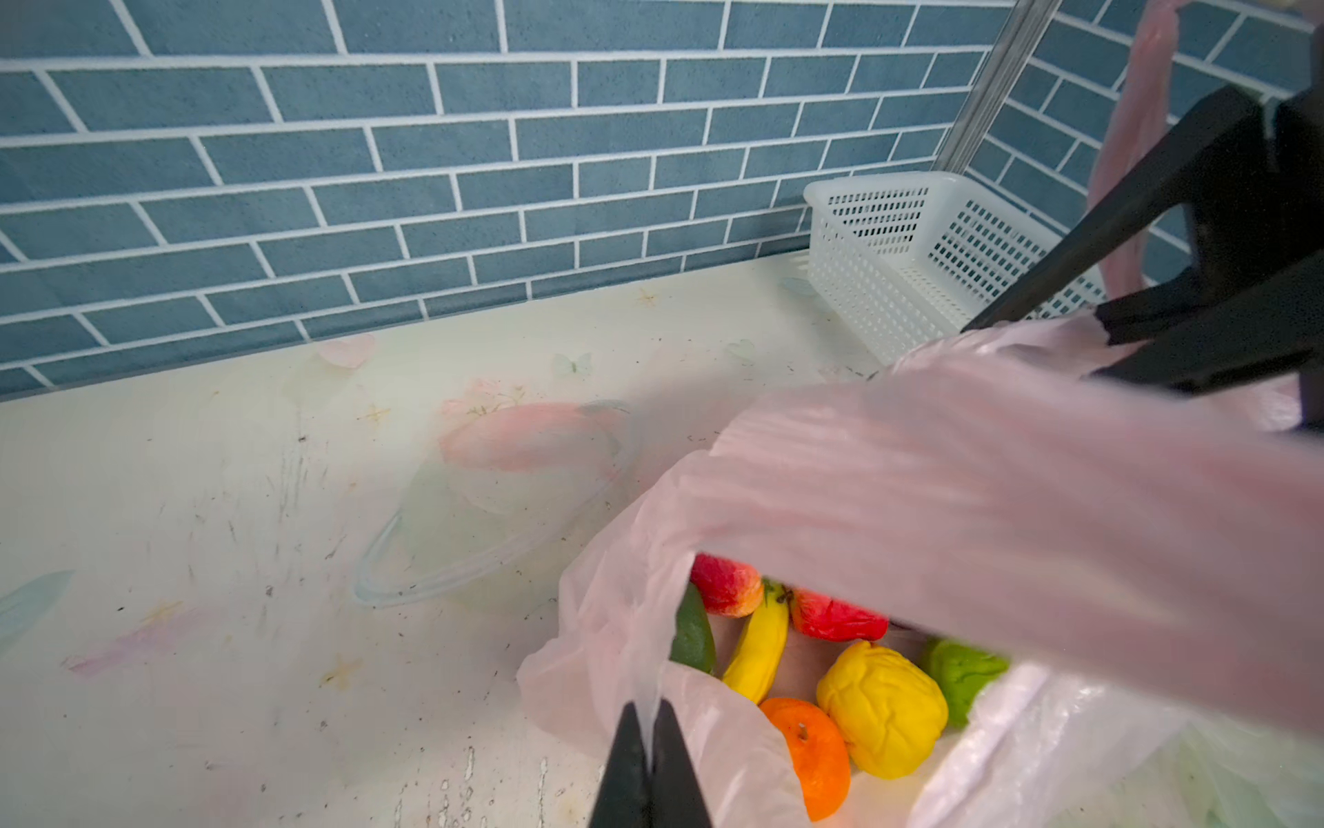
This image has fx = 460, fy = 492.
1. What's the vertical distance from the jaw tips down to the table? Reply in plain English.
I'd estimate 242 mm.
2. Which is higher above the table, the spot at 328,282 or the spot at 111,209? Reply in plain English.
It's the spot at 111,209.
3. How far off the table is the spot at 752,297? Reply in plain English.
It's 0 mm up.
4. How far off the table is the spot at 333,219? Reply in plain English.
It's 95 mm up.
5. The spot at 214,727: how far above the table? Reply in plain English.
It's 0 mm up.
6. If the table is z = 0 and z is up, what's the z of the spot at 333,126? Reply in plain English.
It's 168 mm up.
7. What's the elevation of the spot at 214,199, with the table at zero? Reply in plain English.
It's 122 mm up.
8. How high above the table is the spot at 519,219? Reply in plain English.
Its height is 73 mm.
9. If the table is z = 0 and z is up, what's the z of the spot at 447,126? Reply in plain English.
It's 163 mm up.
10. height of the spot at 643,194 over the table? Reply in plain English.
Its height is 86 mm.
